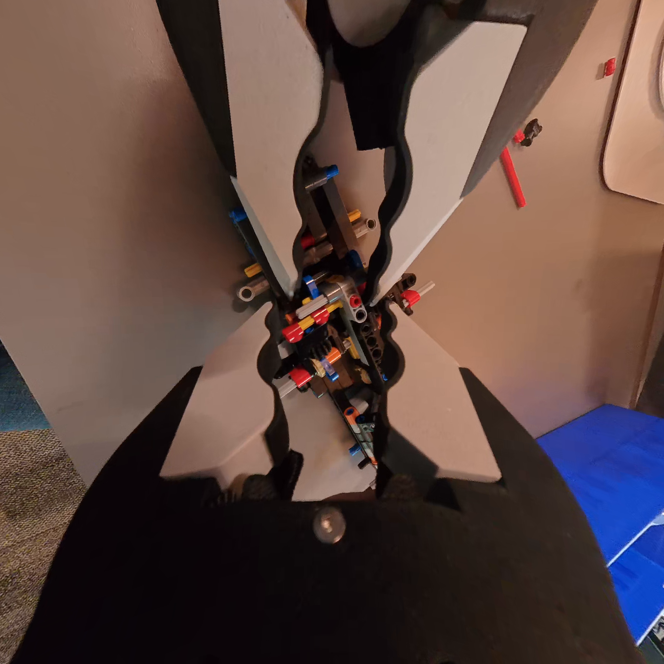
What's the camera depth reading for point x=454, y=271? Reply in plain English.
Looking through the camera, point x=454, y=271 is about 20.5 cm away.
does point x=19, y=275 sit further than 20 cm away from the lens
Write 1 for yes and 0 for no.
0
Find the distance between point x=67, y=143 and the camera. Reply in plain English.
The distance between the lens and point x=67, y=143 is 10.6 cm.
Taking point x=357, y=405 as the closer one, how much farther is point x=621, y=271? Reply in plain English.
Point x=621, y=271 sits deeper in the scene than point x=357, y=405, by 12.9 cm.
